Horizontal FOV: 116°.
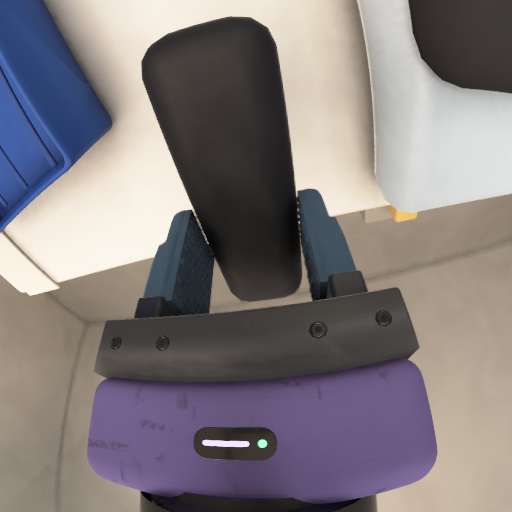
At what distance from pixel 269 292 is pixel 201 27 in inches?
5.49

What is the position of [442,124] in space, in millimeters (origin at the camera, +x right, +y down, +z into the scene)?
(133, -94, 130)

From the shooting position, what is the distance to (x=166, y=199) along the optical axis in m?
0.261

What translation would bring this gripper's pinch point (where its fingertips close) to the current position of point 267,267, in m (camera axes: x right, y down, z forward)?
(0.009, 0.021, 0.006)

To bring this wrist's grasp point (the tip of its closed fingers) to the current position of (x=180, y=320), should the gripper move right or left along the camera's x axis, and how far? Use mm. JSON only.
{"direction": "left", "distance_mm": 20}

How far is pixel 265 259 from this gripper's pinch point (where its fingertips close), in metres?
0.018

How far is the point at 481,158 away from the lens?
0.144 meters

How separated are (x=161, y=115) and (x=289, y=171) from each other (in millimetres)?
55

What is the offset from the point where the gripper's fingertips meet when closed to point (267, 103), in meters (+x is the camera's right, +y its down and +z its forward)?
(0.006, -0.036, -0.056)

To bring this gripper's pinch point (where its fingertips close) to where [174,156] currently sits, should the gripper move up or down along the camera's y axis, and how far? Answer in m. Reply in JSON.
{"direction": "up", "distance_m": 0.024}

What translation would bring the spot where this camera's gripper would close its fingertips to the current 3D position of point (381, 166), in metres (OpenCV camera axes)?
(0.111, -0.063, 0.061)

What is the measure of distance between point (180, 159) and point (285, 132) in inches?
1.62

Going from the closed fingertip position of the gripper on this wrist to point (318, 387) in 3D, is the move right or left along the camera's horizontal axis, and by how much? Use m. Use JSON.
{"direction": "right", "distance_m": 0.017}

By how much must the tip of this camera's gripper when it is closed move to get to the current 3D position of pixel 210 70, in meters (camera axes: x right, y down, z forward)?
(-0.012, -0.043, -0.067)

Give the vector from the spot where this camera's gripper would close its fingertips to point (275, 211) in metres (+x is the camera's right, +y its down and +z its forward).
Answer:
(0.011, -0.005, -0.022)

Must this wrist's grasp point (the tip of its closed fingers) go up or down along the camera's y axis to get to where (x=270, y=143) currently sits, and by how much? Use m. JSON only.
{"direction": "up", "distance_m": 0.026}

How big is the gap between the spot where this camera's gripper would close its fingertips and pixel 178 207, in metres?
0.168

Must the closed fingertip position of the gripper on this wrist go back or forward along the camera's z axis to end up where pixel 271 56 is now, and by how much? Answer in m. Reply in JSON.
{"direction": "back", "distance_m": 0.066}

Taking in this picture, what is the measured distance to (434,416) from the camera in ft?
3.318

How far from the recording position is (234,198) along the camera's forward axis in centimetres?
10.2
